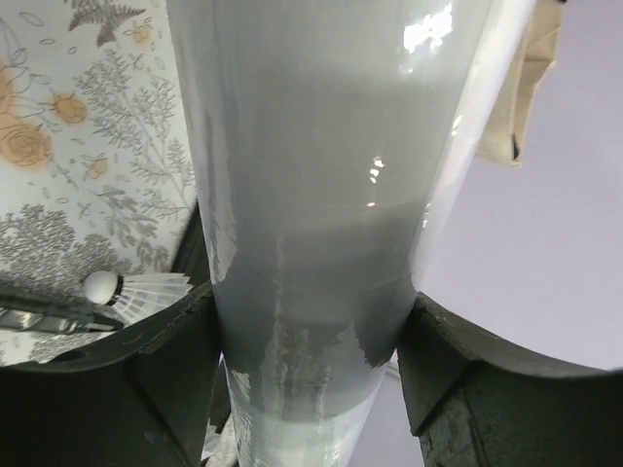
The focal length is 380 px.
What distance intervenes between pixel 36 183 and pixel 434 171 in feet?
0.935

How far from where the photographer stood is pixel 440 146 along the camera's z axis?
2.77 inches

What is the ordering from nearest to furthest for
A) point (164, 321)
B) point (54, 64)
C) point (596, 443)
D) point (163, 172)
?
1. point (596, 443)
2. point (164, 321)
3. point (54, 64)
4. point (163, 172)

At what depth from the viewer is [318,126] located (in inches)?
2.51

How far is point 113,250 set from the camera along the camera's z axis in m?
0.320

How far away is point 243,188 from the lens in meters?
0.075

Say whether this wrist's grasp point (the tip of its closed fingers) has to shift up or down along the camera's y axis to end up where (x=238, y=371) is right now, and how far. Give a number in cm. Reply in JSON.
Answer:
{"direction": "down", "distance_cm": 2.5}

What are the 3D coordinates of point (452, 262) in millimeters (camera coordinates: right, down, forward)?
(273, 49, 744)

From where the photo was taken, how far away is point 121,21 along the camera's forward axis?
0.911 ft

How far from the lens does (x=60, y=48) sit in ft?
0.823

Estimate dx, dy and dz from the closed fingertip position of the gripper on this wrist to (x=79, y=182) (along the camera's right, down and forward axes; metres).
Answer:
(-0.174, -0.060, 0.134)

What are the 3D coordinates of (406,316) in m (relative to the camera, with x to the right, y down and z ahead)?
(0.028, 0.024, 0.113)

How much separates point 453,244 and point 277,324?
0.674 metres

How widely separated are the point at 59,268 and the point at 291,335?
0.266 meters

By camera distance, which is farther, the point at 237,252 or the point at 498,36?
the point at 237,252

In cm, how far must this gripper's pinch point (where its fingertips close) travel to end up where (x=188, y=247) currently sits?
25.4

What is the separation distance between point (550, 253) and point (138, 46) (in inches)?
24.88

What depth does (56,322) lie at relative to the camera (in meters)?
0.271

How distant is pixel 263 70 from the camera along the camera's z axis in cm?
6.0

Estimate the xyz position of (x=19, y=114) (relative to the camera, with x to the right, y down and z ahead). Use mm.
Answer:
(-189, -79, 242)

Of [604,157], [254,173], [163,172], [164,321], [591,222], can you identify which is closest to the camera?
[254,173]

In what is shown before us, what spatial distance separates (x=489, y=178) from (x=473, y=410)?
0.584 m

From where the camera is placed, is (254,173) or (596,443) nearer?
(596,443)

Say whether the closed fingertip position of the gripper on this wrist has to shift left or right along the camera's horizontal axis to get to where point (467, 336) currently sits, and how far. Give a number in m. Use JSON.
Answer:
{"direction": "right", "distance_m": 0.039}

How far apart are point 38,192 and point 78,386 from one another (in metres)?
0.265

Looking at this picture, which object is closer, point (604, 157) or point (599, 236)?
point (604, 157)

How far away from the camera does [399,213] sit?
7.7cm
